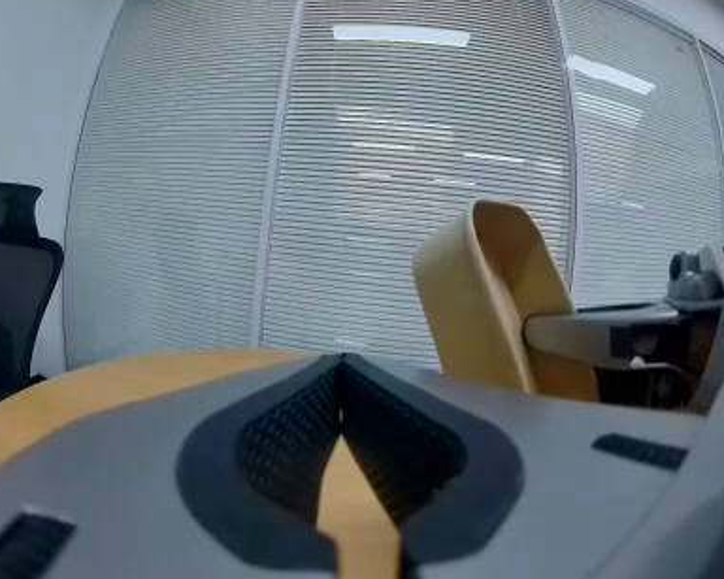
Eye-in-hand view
Work out how far point x=577, y=82 is from the camera's viewpoint. [mm] Roughly is fine.
Answer:
about 720 mm
Point x=415, y=76 or point x=93, y=338: which one is farther away from the camera?
Answer:
point x=93, y=338
What distance separates point x=93, y=338 from point x=144, y=214 (mm)? Roughly is fine.
Answer:
about 625 mm
Find the distance between point x=374, y=323 and the camera. [mm] Roughly is fine.
Answer:
about 888 mm
How far is point x=144, y=214 from me, looking through this camera (mm)? Roughly is fine.
Answer:
about 841 mm
Looking at this photo, what's the depth of point x=232, y=274 (mm)? Roughly is fine.
Answer:
about 874 mm
How far from the camera would you say point x=372, y=149 is (mm)? Roughly is fine.
Answer:
about 790 mm
